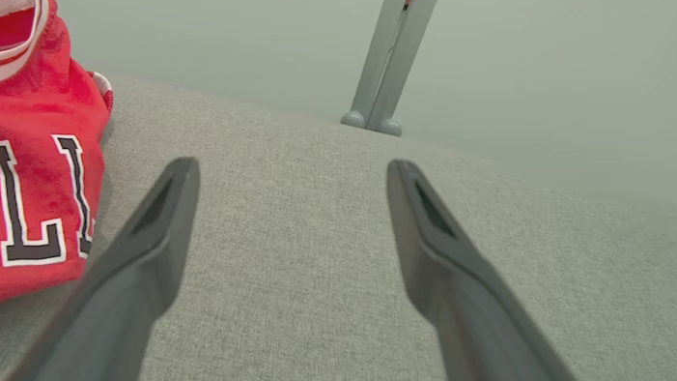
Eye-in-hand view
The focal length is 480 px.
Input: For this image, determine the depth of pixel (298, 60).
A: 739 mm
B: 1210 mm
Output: A
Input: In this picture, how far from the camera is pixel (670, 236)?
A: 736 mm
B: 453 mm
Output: B
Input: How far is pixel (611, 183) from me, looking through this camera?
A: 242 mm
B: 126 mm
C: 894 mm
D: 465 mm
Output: C
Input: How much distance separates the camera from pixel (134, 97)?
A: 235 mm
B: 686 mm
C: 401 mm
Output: C
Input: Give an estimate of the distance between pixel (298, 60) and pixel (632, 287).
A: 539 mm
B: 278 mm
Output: A
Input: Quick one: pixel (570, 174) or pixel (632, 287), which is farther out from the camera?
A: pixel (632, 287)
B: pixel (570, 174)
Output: B
